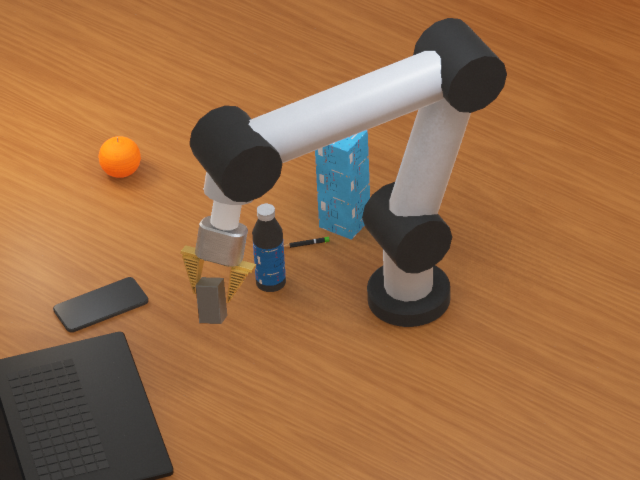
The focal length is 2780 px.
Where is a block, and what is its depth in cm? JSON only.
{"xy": [211, 300], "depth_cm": 445.1}
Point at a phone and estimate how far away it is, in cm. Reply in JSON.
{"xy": [100, 304], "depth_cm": 470.8}
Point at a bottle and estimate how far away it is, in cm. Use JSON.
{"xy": [268, 250], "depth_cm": 466.3}
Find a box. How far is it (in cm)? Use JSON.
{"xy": [343, 184], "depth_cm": 474.2}
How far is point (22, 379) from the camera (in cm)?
457.2
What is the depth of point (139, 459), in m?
4.425
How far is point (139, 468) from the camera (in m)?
4.410
